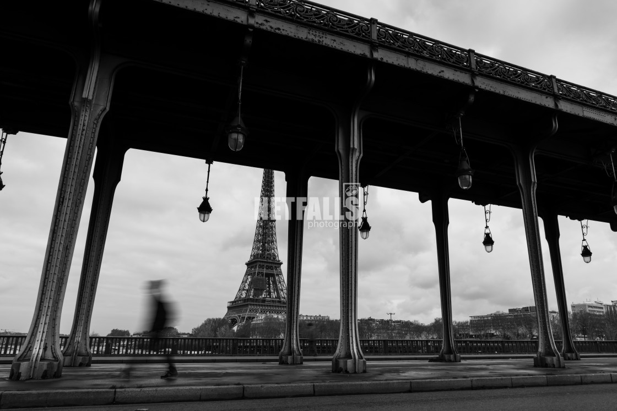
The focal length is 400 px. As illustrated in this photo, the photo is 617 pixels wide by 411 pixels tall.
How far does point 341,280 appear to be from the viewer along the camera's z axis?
9.55 metres

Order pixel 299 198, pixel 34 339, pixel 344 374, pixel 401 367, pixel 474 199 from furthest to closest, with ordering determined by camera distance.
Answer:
pixel 474 199
pixel 299 198
pixel 401 367
pixel 344 374
pixel 34 339

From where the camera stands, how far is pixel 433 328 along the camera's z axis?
79875 mm

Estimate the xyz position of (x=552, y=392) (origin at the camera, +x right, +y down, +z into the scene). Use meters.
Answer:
(4.47, 3.43, 7.36)

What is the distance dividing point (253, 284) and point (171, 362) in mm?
57683

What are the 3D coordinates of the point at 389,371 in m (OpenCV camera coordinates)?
(1.92, 3.93, 9.47)

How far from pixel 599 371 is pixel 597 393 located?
3620mm

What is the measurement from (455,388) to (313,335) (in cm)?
1501

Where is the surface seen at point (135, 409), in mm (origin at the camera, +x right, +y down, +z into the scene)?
(-2201, 2598, 5113)

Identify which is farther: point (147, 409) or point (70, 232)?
point (70, 232)

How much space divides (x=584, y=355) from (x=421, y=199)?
14.5 m

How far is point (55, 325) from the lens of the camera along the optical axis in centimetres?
724

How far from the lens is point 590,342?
27.1 m

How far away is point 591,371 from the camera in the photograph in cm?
1009

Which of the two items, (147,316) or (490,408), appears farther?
(147,316)

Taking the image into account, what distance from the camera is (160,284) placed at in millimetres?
7223

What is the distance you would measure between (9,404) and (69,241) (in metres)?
3.22

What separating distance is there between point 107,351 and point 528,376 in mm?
14771

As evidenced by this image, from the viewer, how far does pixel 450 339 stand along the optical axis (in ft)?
49.6

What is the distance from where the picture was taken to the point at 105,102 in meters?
8.59

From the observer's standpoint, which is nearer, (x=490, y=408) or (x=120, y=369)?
(x=490, y=408)

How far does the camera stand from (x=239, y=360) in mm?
15703

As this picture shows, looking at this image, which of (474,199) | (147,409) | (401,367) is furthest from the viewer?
(474,199)
